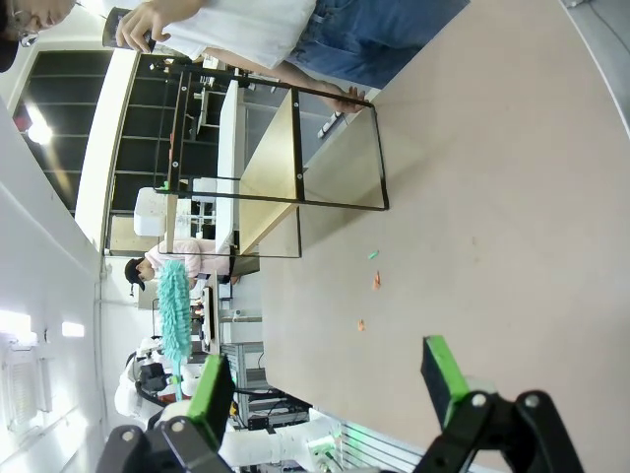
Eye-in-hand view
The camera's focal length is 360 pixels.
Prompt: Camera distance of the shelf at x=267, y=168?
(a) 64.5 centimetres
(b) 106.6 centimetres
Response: a

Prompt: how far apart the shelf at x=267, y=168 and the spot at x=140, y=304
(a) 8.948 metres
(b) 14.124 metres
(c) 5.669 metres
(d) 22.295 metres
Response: c

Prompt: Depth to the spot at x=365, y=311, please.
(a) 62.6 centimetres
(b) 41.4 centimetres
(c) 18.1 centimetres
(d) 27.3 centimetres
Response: a

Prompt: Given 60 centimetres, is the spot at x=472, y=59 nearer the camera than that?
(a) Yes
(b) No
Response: a

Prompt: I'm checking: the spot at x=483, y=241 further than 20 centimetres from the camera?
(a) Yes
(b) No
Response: a

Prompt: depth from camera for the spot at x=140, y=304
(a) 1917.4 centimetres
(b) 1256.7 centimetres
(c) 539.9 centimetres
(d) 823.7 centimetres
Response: c

